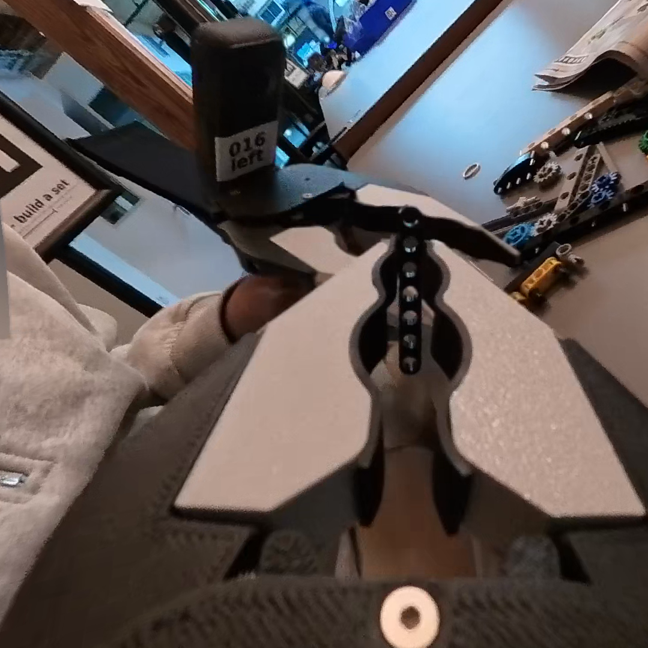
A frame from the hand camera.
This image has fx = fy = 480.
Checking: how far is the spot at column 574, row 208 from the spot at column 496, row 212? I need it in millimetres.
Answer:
78 mm.
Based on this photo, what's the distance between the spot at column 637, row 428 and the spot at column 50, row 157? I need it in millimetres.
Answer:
825 mm.
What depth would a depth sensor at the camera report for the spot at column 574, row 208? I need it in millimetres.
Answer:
229 mm.
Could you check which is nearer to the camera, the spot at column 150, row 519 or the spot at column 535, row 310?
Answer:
The spot at column 150, row 519.
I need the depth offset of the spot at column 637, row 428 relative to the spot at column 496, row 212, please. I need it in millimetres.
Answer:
-235 mm.
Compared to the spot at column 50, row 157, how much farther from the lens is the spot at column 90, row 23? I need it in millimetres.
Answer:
1005 mm.
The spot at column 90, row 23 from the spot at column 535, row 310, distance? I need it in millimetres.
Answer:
2032 mm.
